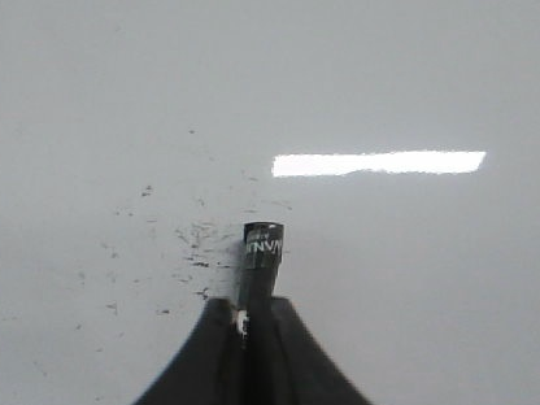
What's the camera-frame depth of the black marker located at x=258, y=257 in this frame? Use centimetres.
35.4 cm.
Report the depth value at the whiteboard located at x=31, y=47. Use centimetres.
34.9 cm.
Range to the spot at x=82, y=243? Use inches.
13.8 in.
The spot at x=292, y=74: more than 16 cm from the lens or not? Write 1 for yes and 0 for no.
1
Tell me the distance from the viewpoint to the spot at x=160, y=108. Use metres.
0.353 m.
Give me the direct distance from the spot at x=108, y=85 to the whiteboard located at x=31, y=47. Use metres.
0.047 m.
